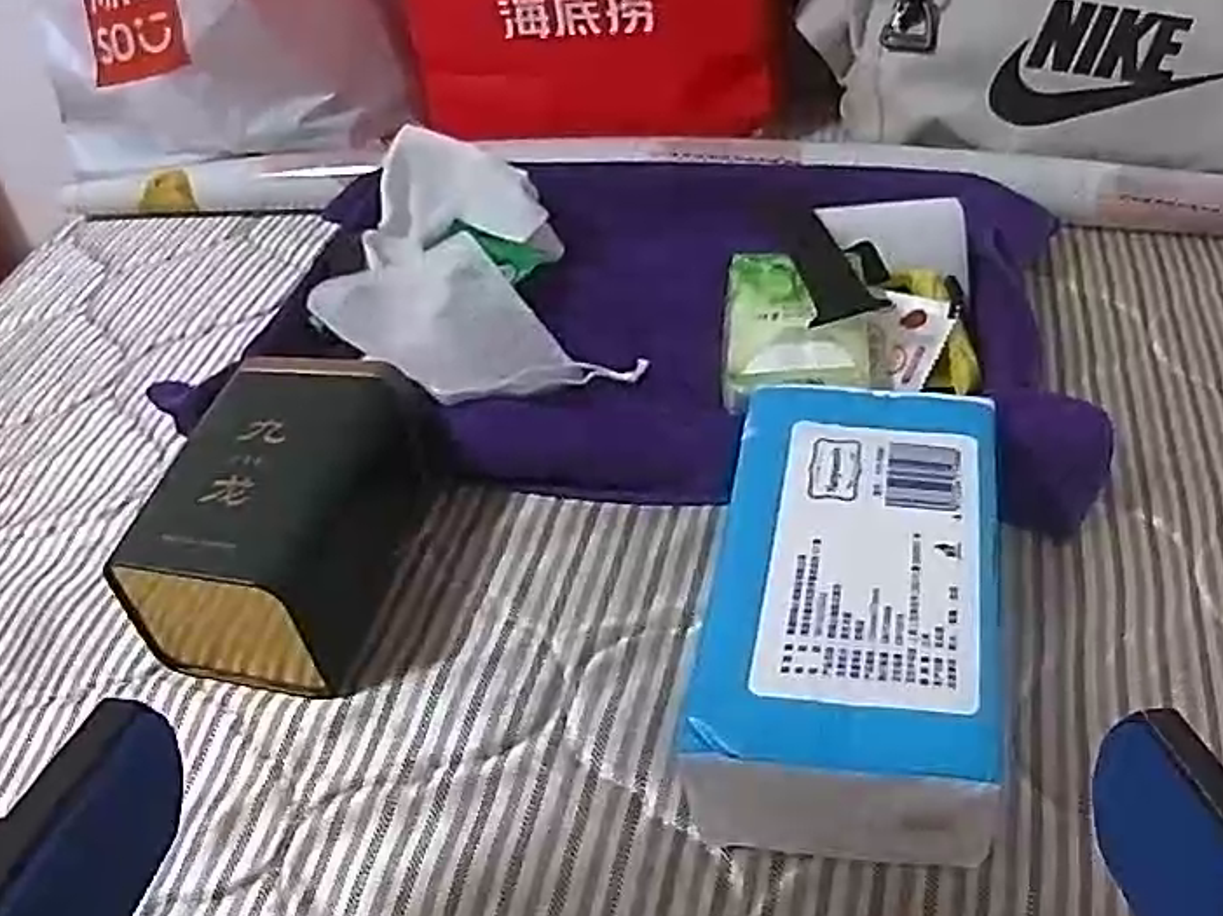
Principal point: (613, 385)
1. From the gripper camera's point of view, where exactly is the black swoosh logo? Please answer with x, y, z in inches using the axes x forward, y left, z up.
(21.5, -8.4, 6.3)
